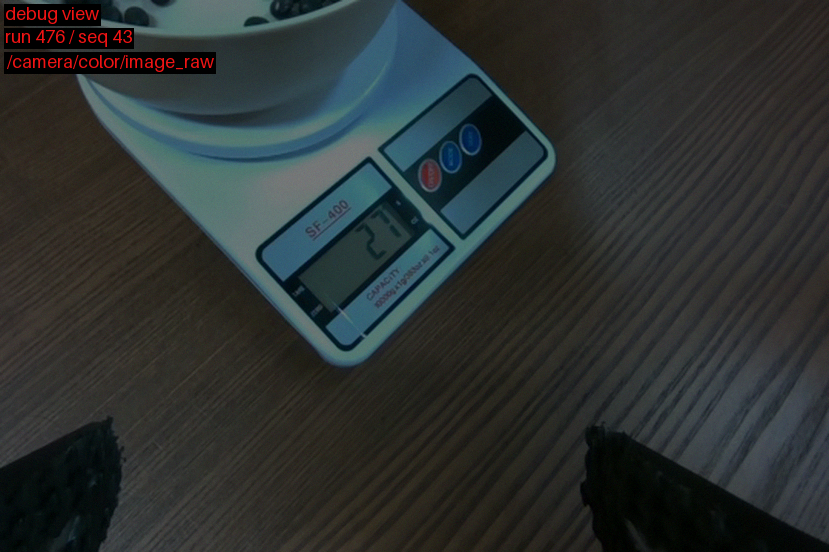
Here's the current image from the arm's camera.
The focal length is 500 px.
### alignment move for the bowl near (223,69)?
Left 1.6 in, up 2.5 in.

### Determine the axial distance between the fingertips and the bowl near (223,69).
About 3.5 in.

